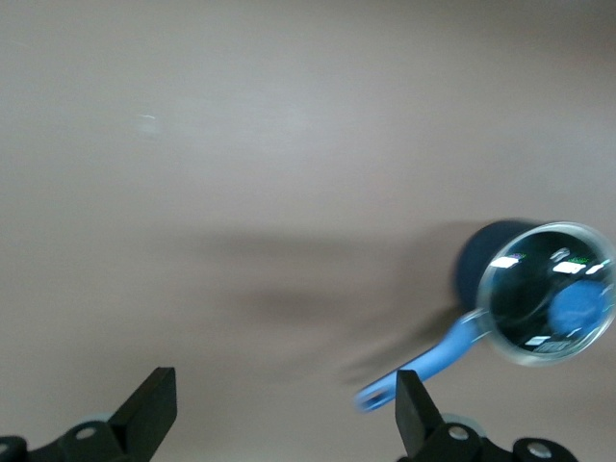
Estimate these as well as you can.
Question: On which side should I place a label so it sits over the handle at (429, 364), left or right?
Answer: right

Question: Compared with the left side of the image, does the right side show more or less of the pot at (520, 290)?
Answer: more

Question: Panning which way, left or right, would be sensible if you want the handle at (429, 364) centred in the shot?
Answer: right

